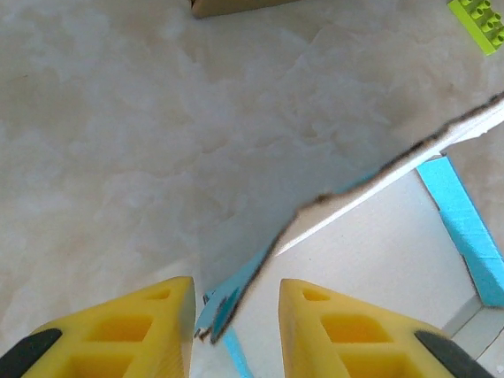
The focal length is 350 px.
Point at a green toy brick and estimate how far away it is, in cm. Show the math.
Pixel: (471, 8)
Endpoints: (467, 30), (492, 10)
Apparent size = √((492 - 467)² + (30 - 10)²) = 32 px
Physical size ≈ 3.1 cm
Depth = focal length · physical size / apparent size = 350 · 3.1 / 32 = 33.9 cm
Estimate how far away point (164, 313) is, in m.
0.07
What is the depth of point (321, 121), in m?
0.26
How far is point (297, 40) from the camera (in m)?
0.27
